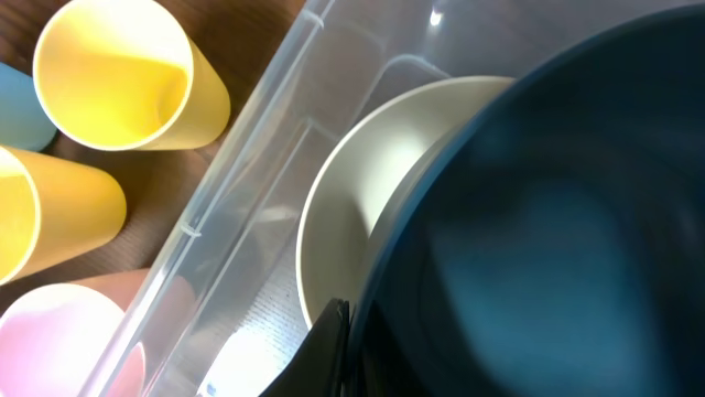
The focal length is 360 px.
From the camera, how far is pixel (485, 176)? A rough figure will do. Spell it out.
twelve centimetres
depth from camera for pixel (498, 162)
A rough figure will do. Spell it out.
twelve centimetres
closer one? pixel (518, 156) / pixel (487, 58)
pixel (518, 156)
So how far is pixel (562, 179) from pixel (498, 162)? A rough figure will do. Spell it out.
three centimetres
what is distance of pixel (87, 358) to the camera
A rough figure will do. Spell it out.
twenty-one centimetres
From the camera, how far is pixel (427, 306)? A rough figure will do. Spell it out.
twelve centimetres
